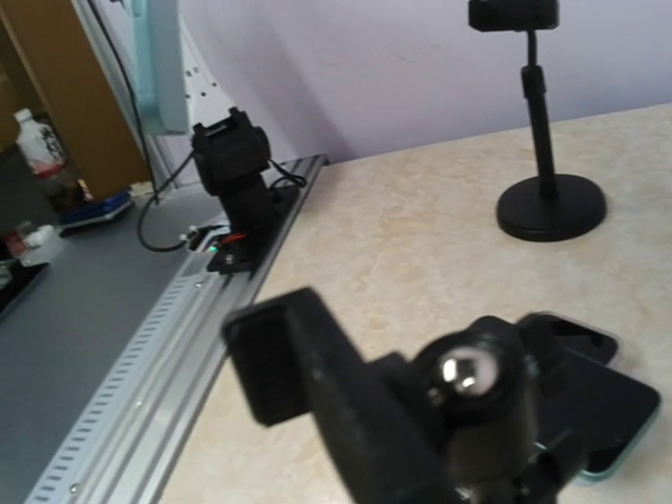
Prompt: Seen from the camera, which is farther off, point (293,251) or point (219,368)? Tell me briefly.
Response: Point (293,251) is the farther one.

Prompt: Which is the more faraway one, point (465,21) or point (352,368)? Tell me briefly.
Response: I think point (465,21).

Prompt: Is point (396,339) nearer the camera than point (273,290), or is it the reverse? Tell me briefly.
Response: I'd say point (396,339).

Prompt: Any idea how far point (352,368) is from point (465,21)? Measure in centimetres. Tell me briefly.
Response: Looks like 71.9 cm.

